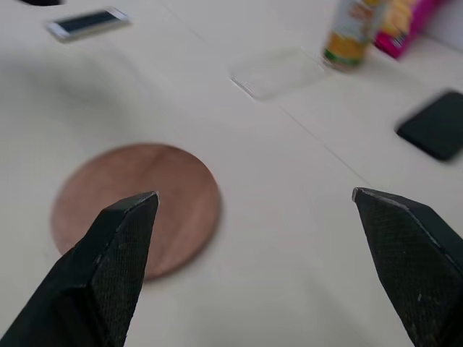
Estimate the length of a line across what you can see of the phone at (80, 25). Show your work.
Physical size ≈ 13.1 cm
Edges: (51, 33), (126, 15)
Size in the image = √((126 - 51)² + (33 - 15)²) = 77 px
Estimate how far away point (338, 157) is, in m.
0.333
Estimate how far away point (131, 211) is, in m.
0.079
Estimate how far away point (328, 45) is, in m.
0.438
